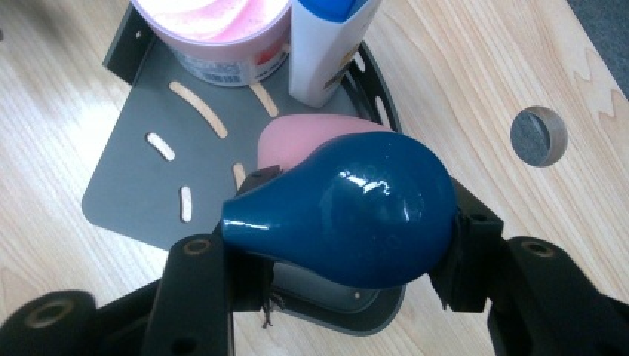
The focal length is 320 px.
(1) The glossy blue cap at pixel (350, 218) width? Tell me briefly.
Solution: Edge to edge, the glossy blue cap at pixel (350, 218) spans 44 mm.
